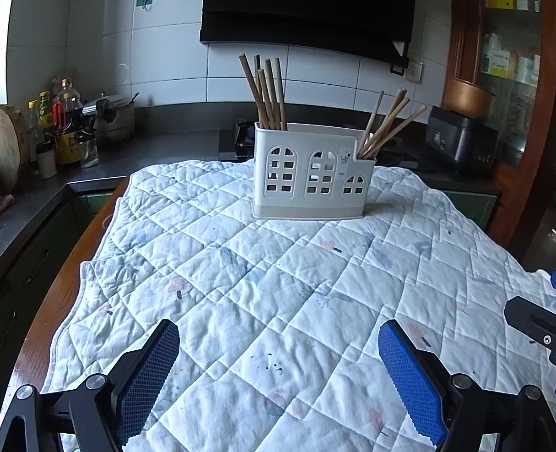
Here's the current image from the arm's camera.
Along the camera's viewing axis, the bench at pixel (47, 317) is 9.5 inches out.
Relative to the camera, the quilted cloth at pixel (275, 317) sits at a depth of 10.9 inches.
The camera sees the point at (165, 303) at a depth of 11.0 inches.
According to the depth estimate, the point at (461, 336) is 10.2 inches from the camera.
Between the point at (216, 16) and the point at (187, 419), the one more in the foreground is the point at (187, 419).
